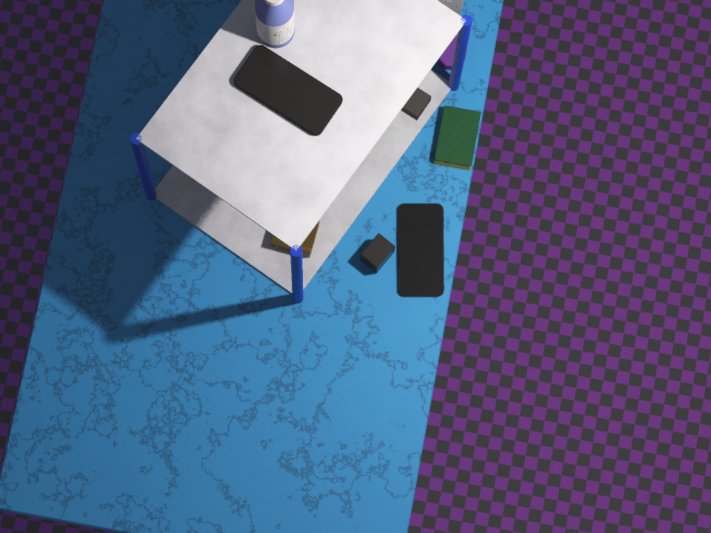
Pick the farther one: the block near 416,104 or the point at 491,113.
the point at 491,113
Find the distance between the phone near 421,250 and the camera. Use centimetres. A rough figure will do. Don't use digits.
three hundred sixty-six centimetres
What distance is the sponge near 457,138 from the camera at? Use centimetres. A rough figure will do. Don't use digits.
three hundred sixty-eight centimetres
Is the point at 1,247 or is the point at 344,200 the farther one from the camera?
the point at 1,247
What's the distance from my viewpoint to the point at 71,84? Use centimetres. A rough figure will do. Don't use digits.
four hundred forty-eight centimetres
